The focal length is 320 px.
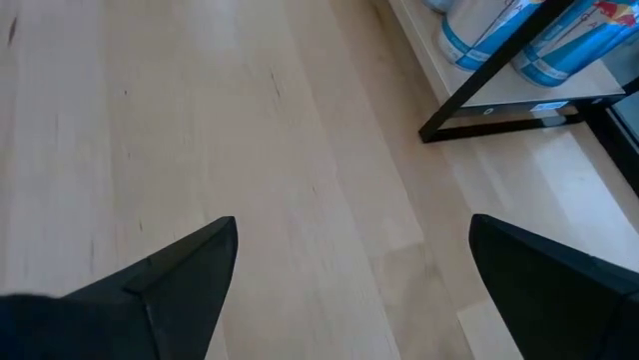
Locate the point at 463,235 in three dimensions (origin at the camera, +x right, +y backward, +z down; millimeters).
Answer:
(105, -236, 41)

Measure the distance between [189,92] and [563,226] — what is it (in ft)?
1.01

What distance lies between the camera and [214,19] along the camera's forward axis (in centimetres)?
26.1

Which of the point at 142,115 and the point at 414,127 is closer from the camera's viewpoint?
the point at 142,115

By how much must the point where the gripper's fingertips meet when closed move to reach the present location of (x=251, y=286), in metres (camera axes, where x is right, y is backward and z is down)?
(-0.049, -0.074, 0.042)

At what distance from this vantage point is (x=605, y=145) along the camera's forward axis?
1.049 feet

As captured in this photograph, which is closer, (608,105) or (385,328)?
(385,328)

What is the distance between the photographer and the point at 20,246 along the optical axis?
163 mm

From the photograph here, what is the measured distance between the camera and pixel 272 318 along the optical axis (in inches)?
7.06

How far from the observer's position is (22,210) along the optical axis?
170 millimetres

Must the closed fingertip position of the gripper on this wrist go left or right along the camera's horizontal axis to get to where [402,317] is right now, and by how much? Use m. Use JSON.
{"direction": "right", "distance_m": 0.041}

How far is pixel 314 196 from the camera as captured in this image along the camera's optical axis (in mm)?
217

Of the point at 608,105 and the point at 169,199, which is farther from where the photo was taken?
the point at 608,105

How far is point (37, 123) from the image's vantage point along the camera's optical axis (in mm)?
190

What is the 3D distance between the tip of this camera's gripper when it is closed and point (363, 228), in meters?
0.11

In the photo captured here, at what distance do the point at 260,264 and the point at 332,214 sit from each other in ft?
0.19

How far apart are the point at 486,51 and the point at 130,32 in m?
0.25

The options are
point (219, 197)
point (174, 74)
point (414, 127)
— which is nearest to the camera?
point (219, 197)

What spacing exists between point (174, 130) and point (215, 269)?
14.9 centimetres

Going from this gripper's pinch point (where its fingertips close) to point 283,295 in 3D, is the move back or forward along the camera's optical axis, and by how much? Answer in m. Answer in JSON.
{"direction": "forward", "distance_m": 0.077}

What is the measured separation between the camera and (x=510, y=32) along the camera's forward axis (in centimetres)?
20.7

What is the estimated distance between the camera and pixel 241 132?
0.732 ft

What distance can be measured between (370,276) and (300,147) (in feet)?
0.32

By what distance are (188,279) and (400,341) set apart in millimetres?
159

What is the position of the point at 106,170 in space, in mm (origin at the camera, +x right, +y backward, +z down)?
(-124, -189, -5)

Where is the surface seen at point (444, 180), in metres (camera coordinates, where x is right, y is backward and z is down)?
(0.097, -0.252, 0.001)

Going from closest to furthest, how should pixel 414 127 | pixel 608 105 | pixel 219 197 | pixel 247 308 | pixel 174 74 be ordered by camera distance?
pixel 247 308 < pixel 219 197 < pixel 174 74 < pixel 414 127 < pixel 608 105
